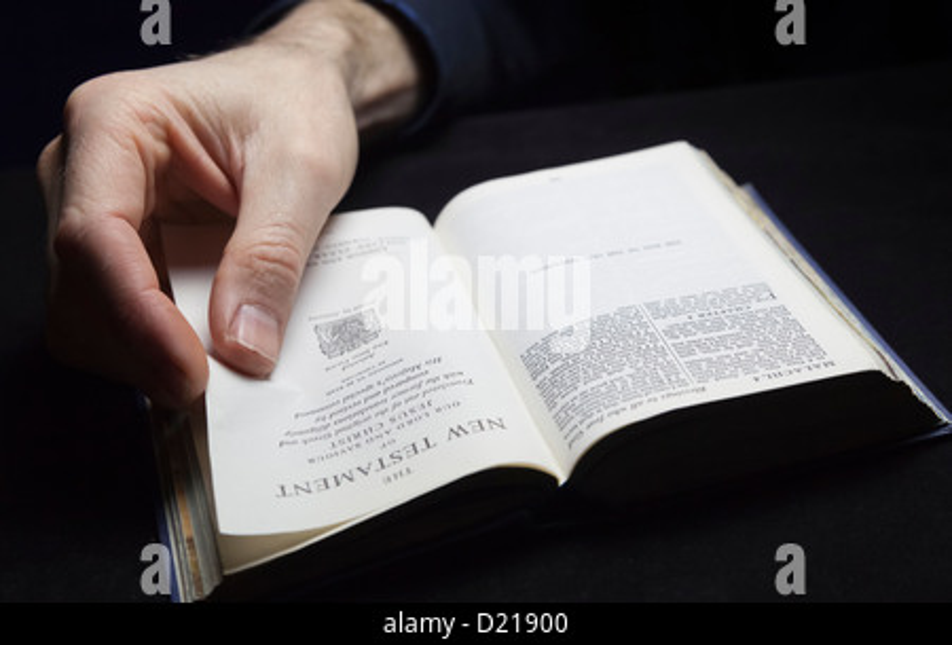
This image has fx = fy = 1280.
> Width of the book page at [639, 292] greater than 4.8cm?
A. Yes
B. No
A
> So how far away from us is the book page at [639, 292] in this picture?
A. 61.7cm
B. 42.6cm
B
